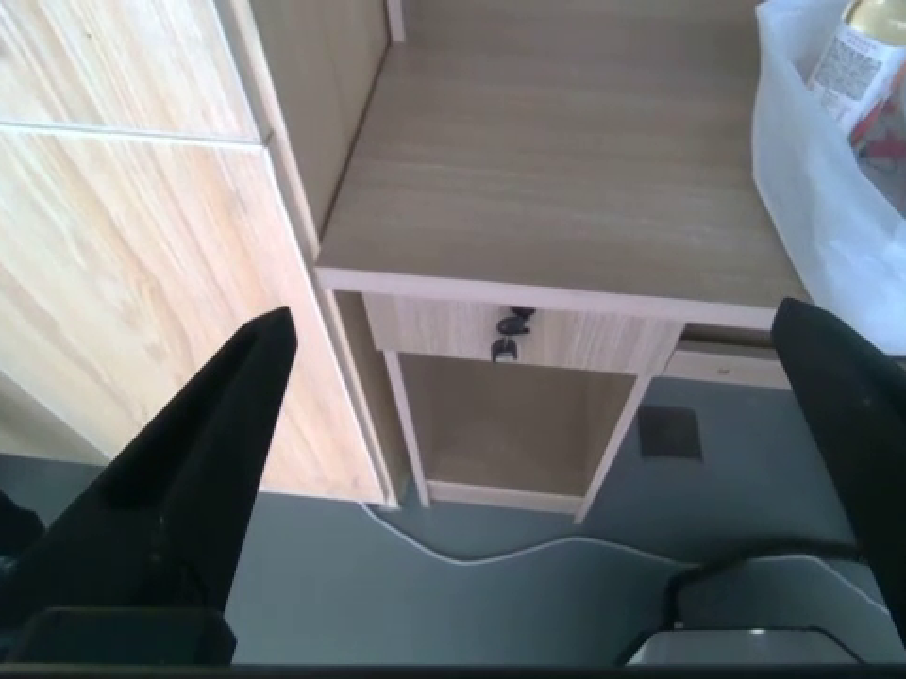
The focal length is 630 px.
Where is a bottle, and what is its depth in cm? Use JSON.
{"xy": [874, 63], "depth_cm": 49.3}
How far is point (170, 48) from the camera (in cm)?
36.5
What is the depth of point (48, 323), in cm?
65.7
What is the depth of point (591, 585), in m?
1.064
